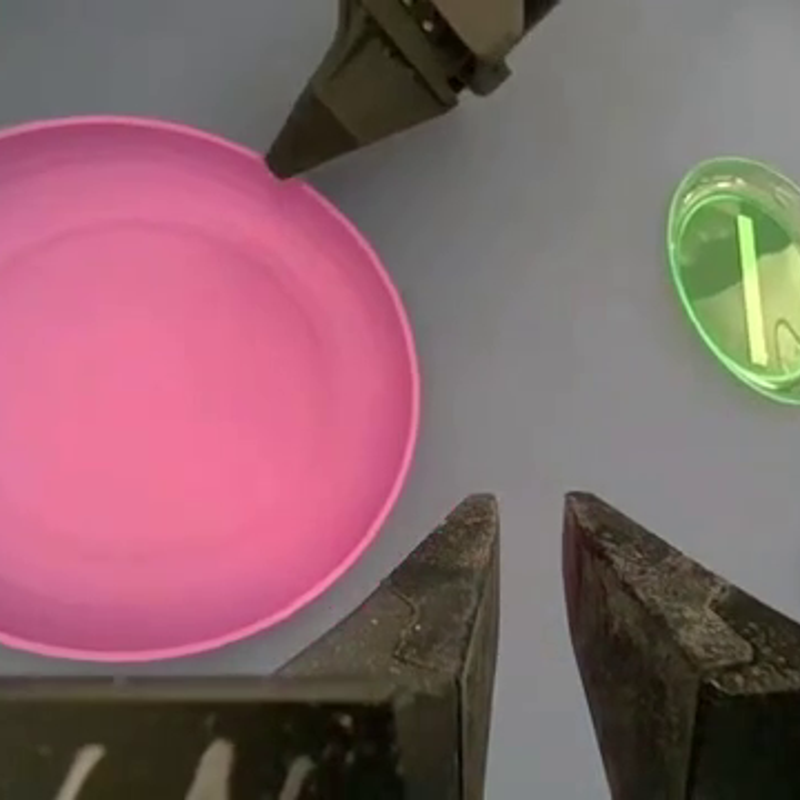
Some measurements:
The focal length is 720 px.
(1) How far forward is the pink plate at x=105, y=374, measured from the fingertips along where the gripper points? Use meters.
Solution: about 0.144 meters
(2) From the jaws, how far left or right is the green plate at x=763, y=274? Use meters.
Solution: right 0.161 meters
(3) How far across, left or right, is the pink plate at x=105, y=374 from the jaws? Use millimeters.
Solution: left 140 millimeters
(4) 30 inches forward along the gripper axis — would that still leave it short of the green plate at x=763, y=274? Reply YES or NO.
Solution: NO
